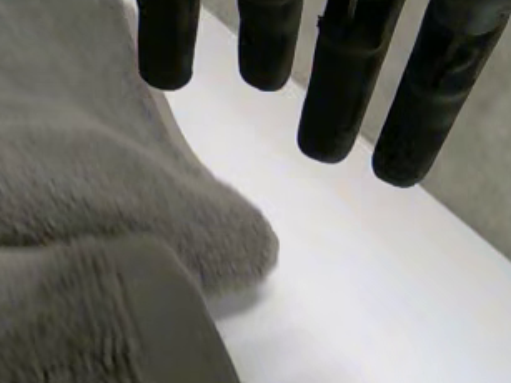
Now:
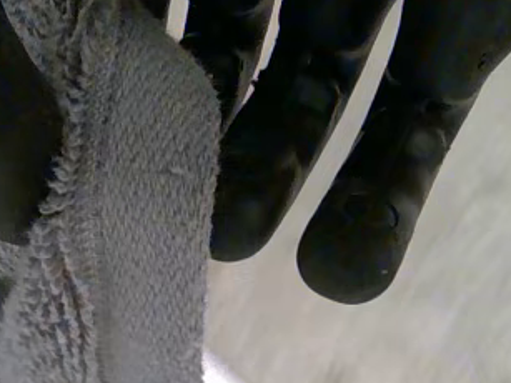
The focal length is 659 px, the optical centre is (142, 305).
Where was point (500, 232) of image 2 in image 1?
out of view
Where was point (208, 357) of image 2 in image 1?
[464, 223]
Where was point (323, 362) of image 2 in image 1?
out of view
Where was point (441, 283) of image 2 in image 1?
out of view
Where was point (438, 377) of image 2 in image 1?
out of view
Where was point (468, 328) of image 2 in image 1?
out of view
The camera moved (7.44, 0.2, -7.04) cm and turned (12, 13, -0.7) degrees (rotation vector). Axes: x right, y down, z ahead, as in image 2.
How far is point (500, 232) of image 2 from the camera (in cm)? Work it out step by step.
Match in image 1: out of view, so can't triangulate
Depth by eye: about 54.3 cm
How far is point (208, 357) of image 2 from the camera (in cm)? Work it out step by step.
Match in image 1: (464, 223)
Lens distortion: small
Without the rotation = (464, 223) rotated by (-12, -13, 0.7) degrees = (294, 366)
Disparity in x = 294 - 208 = 86 px
Pixels from centre = 294 - 142 = 152 px
Depth = (focal length * move right - pixels from centre * move ahead) / disparity = (659 * 7.44 - 152 * (-7.04)) / 86 = (4902.96 - (-1070.08)) / 86 = 5973.04 / 86 = 69.5 cm
